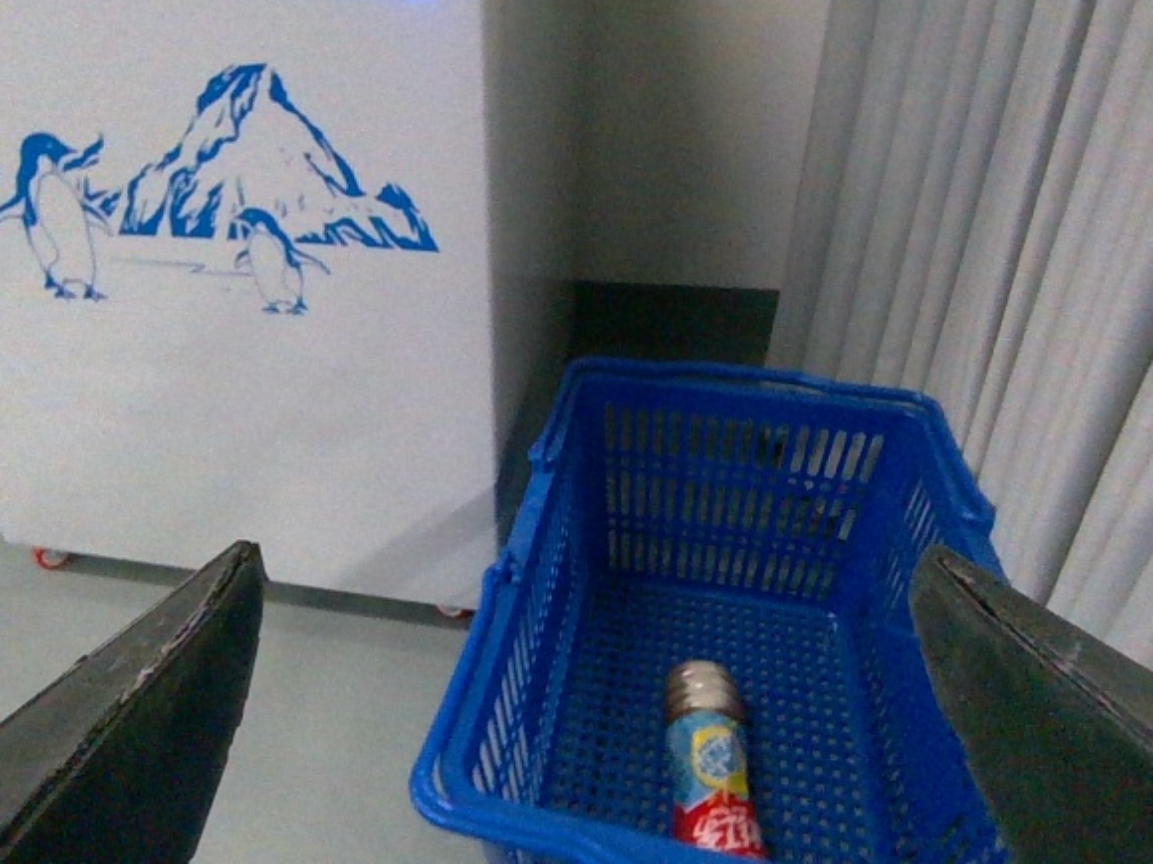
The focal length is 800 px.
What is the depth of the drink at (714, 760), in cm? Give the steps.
Real span ≈ 5.6 cm
Edges: (670, 768), (745, 756)
Span in pixels = √((745 - 670)² + (768 - 756)²) = 76 px
Depth = focal length · real span / span in pixels = 800 · 5.6 / 76 = 58.9 cm
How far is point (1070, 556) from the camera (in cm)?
49.7
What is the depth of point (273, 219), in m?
0.542
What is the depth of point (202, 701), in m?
0.084
